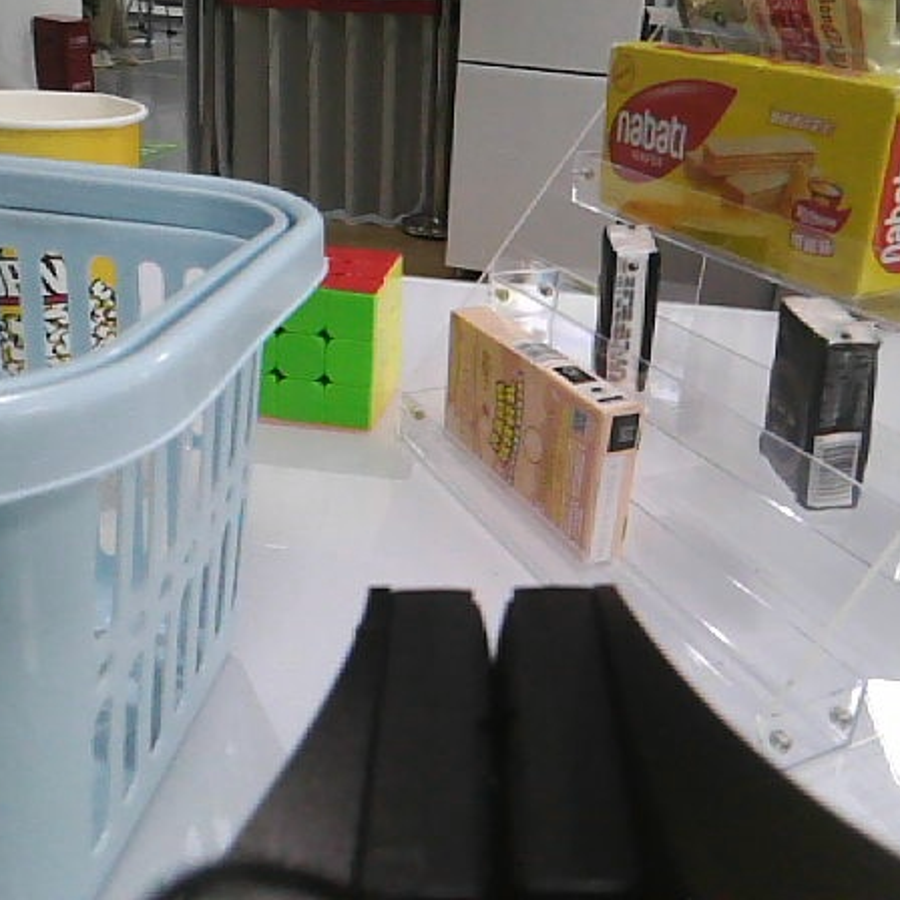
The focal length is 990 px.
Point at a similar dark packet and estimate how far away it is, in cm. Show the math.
Position in the image: (627, 298)
Edge pixels: (598, 304), (656, 309)
Size in the image = sqrt((656 - 598)^2 + (309 - 304)^2) = 58 px
Actual size ≈ 2.9 cm
Distance from the camera = focal length * actual size / size in the image = 990 * 2.9 / 58 = 49.5 cm
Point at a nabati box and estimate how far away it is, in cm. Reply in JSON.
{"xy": [774, 137], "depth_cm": 46.2}
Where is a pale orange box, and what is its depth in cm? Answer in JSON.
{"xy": [543, 428], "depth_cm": 49.9}
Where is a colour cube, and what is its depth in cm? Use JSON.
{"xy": [332, 338], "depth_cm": 59.1}
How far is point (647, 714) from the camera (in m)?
0.087
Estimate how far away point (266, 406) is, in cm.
61.4
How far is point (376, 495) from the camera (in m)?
0.543
